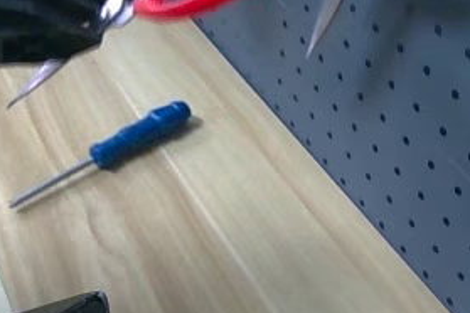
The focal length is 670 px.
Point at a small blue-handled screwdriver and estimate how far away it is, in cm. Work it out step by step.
Position in the image: (164, 120)
Edges: (14, 199), (189, 109)
Size in the image = √((189 − 14)² + (199 − 109)²) = 197 px
Real size ≈ 14.7 cm
Depth = focal length × real size / size in the image = 670 × 14.7 / 197 = 50.0 cm
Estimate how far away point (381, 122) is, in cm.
40.1
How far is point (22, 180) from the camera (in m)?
0.469
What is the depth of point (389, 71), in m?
0.377
